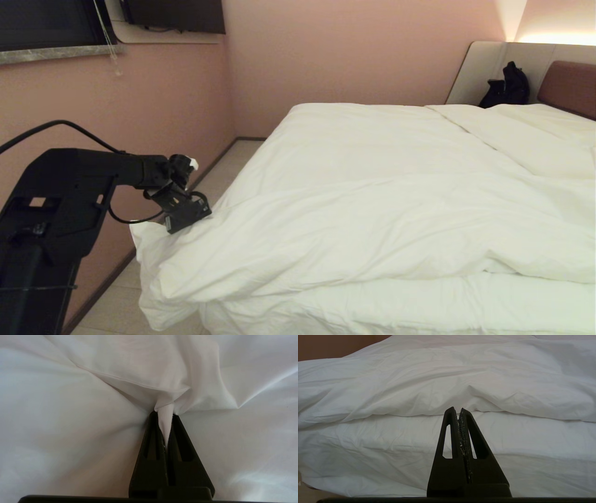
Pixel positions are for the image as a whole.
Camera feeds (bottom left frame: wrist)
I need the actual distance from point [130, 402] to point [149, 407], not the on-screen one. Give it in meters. Approximately 0.016 m
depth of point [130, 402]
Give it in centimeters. Approximately 12.8 cm
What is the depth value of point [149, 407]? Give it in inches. Approximately 5.1 in
